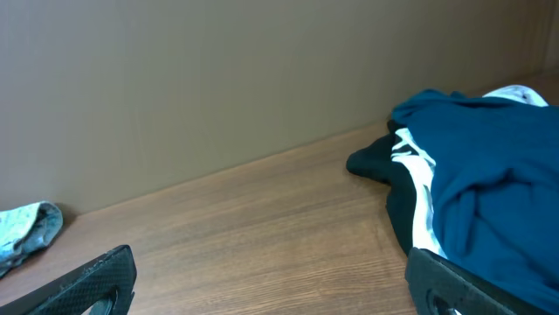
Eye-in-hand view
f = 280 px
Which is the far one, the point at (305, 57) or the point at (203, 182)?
the point at (203, 182)

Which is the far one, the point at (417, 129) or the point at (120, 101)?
the point at (120, 101)

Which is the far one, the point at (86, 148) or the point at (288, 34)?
the point at (86, 148)

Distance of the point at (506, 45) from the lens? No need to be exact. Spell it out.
fifty-four centimetres

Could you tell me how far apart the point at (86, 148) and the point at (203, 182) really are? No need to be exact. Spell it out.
twenty-six centimetres

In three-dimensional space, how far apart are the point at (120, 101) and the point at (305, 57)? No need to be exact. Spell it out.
thirty-eight centimetres

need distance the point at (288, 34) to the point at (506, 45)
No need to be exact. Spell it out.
forty-two centimetres

